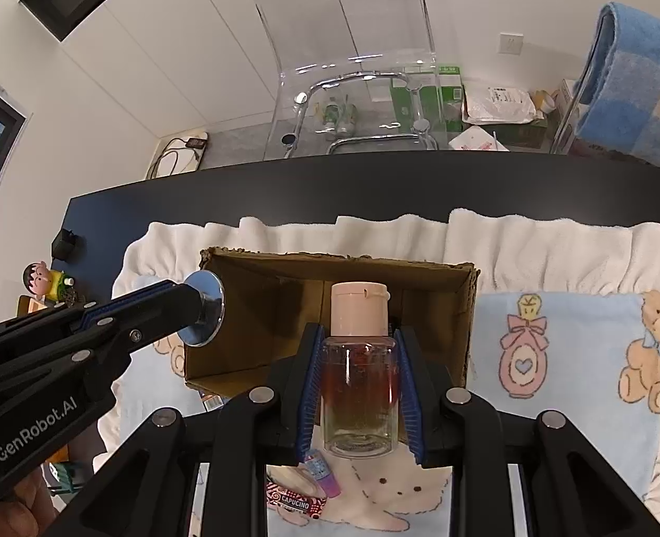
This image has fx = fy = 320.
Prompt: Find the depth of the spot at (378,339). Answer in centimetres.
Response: 11 cm.

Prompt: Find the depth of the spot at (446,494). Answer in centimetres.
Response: 24 cm.

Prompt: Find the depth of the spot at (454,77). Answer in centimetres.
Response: 96 cm.

